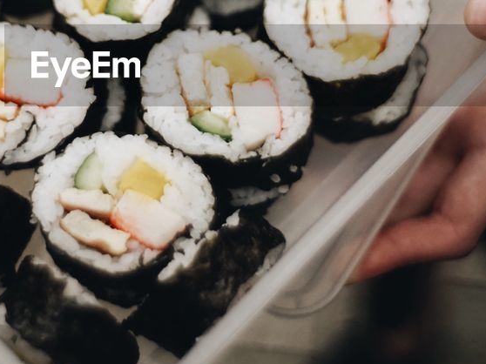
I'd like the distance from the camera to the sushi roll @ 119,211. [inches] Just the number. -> 10.5
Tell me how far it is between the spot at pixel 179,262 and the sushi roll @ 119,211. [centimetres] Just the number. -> 2.2
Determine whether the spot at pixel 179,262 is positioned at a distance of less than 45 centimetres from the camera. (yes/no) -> Yes
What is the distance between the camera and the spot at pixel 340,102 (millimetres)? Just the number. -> 282
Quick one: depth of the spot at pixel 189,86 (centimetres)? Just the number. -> 27.9
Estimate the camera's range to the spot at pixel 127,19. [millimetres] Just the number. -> 289
